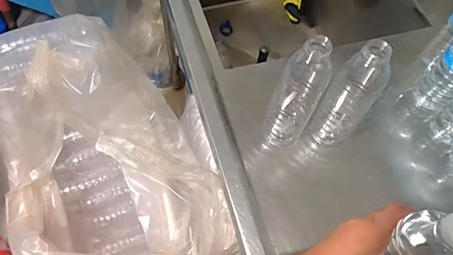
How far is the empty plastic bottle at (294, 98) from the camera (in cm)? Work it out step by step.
Endpoints: (321, 35), (279, 146)
True span ≈ 16.3 cm
Apparent span = √((321 − 279)² + (146 − 35)²) = 119 px
Focal length ≈ 350 px
Distance = focal length × true span ÷ apparent span = 350 × 16.3 ÷ 119 = 47.9 cm
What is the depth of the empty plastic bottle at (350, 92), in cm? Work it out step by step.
Endpoints: (388, 44), (315, 142)
True span ≈ 16.6 cm
Apparent span = √((388 − 315)² + (142 − 44)²) = 122 px
Distance = focal length × true span ÷ apparent span = 350 × 16.6 ÷ 122 = 47.6 cm
